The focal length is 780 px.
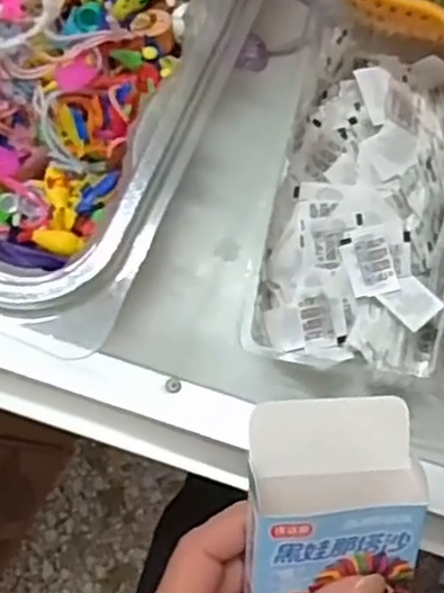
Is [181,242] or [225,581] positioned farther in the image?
[181,242]

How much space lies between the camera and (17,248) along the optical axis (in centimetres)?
38.4

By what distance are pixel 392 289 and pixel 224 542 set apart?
0.507 feet

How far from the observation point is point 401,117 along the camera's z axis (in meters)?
0.404

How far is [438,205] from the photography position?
0.396 metres

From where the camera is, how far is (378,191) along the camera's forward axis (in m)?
0.395

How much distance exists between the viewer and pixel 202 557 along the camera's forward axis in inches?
12.08

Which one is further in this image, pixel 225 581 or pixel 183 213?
pixel 183 213

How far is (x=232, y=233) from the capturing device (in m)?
0.439

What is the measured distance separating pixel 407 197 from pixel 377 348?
8.0cm

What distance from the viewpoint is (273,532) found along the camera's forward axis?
290 millimetres

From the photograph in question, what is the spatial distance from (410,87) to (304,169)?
0.276 feet

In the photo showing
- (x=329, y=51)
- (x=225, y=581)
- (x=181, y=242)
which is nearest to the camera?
(x=225, y=581)

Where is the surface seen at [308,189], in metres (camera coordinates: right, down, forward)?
(0.044, -0.054, 0.391)

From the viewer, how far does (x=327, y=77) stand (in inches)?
15.83

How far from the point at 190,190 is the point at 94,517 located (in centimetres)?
73.4

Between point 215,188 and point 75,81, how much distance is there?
9.7 cm

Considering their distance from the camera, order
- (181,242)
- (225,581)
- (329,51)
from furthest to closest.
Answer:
(181,242)
(329,51)
(225,581)

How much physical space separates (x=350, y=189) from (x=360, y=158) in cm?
1.8

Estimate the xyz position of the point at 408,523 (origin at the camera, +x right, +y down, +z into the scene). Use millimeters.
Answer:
(72, 88, 295)

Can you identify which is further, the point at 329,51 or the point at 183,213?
the point at 183,213

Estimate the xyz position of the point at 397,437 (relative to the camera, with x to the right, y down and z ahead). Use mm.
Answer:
(71, 56, 307)

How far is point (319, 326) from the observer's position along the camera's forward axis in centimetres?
39.6
